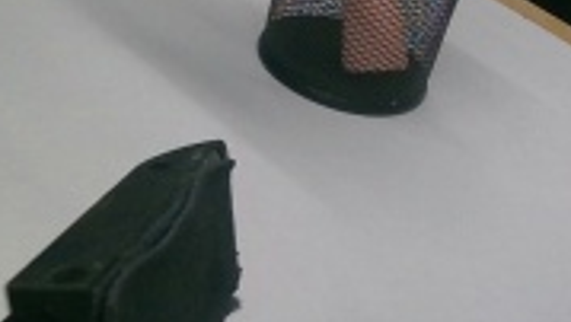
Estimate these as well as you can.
Prompt: Which lies at a shorter distance from the camera: pixel (x=49, y=62) or pixel (x=126, y=301)?
1) pixel (x=126, y=301) 2) pixel (x=49, y=62)
Response: 1

Prompt: Which of pixel (x=87, y=90) or pixel (x=138, y=4) is the shorter distance from the camera?
1) pixel (x=87, y=90) 2) pixel (x=138, y=4)
Response: 1

Prompt: What depth does the camera see pixel (x=390, y=71) at?
1) 29.9 centimetres 2) 13.6 centimetres
Response: 1

Prompt: Range to pixel (x=540, y=259)?
1) 25.3 centimetres 2) 16.3 centimetres 3) 39.3 centimetres
Response: 1

Prompt: i need the depth for pixel (x=365, y=106)
1) 51.7 centimetres 2) 30.7 centimetres
Response: 2

Prompt: Pixel (x=87, y=90) and pixel (x=126, y=301): distance?
1) 15.2 centimetres 2) 22.0 centimetres 3) 31.9 centimetres 4) 10.5 centimetres
Response: 2

Prompt: Measure pixel (x=138, y=4) to pixel (x=390, y=71), straight line.
1) 6.6 centimetres 2) 3.5 centimetres 3) 12.4 centimetres
Response: 3

